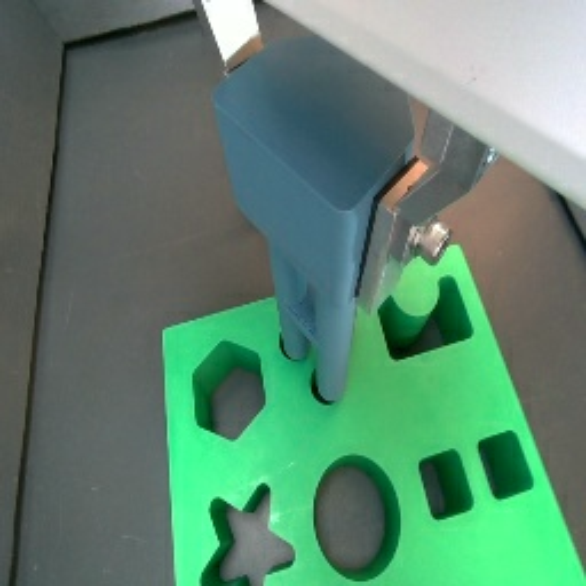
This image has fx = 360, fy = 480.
### what depth is point column 445, row 383 at
Options: 0.122 m | 0.335 m | 0.171 m | 0.239 m
0.239 m

### Can you tell how far point column 147, row 344 is from the camera?
Options: 0.313 m | 0.158 m
0.313 m

### How far is point column 17, row 477 from me, looking through this camera?
Options: 0.595 m | 2.784 m | 0.275 m | 1.288 m
0.275 m

### How far off is point column 17, row 477 from point column 220, row 280?
Options: 0.302 m | 0.464 m | 0.197 m
0.197 m

### Tell me the distance from the camera to point column 555, row 406.
Options: 0.193 m | 0.277 m
0.277 m

